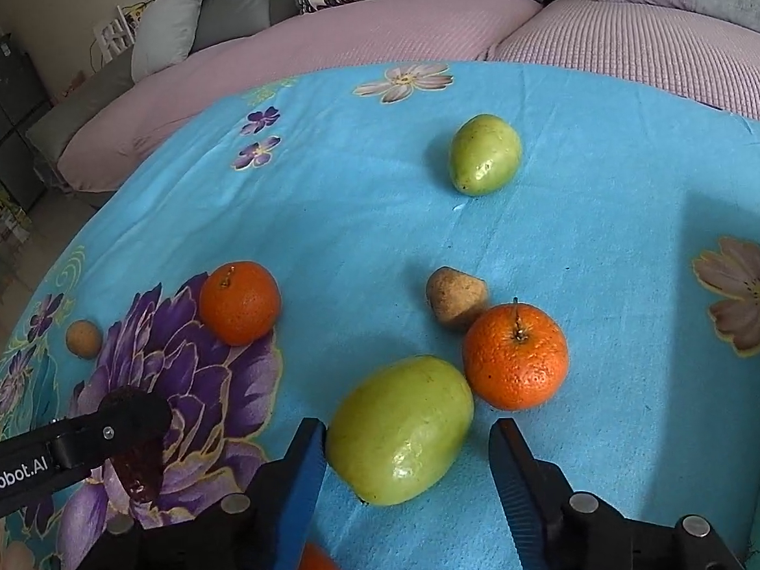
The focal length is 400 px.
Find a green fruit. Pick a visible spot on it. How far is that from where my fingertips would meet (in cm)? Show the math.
Where the fingertips would meet: pixel (407, 435), depth: about 12.9 cm
Green fruit: pixel (397, 434), depth: about 10.3 cm
Forward = object depth - fingertip depth = 10.3 - 12.9 = -2.6 cm
Right of the fingertips: about -0.3 cm
Down from the fingertips: about -0.8 cm
Straight-line distance = sqrt(forward^2 + right^2 + down^2) = sqrt((-2.6)^2 + (-0.3)^2 + (-0.8)^2) = 2.7 cm
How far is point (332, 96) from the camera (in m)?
0.302
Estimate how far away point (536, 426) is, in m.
0.123
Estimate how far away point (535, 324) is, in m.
0.119
